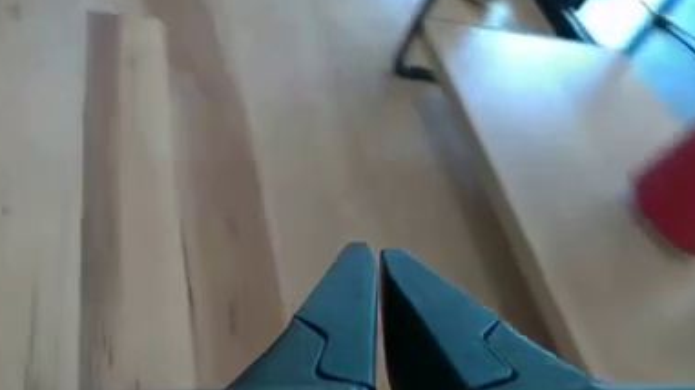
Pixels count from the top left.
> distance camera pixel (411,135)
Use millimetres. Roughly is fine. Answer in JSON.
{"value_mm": 388}
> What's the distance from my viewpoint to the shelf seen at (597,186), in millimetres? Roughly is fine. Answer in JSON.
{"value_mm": 351}
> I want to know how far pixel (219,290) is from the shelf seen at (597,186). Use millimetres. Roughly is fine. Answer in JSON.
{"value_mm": 226}
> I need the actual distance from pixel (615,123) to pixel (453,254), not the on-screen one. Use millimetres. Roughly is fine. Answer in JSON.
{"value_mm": 161}
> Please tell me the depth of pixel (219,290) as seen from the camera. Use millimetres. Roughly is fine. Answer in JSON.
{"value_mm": 271}
